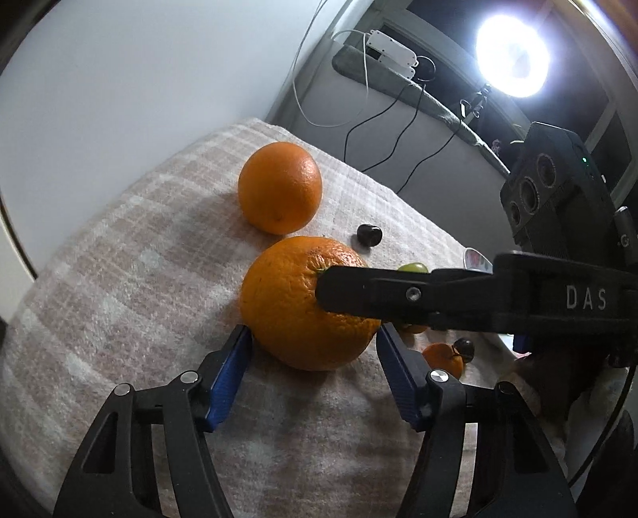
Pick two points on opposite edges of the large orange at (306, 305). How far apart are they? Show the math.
True span ≈ 6.6 cm
Opposite edges: (291, 237), (321, 370)
Apparent span = sqrt((321 - 291)^2 + (370 - 237)^2) = 136 px
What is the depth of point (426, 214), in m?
0.663
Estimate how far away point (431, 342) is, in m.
0.194
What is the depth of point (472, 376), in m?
0.188
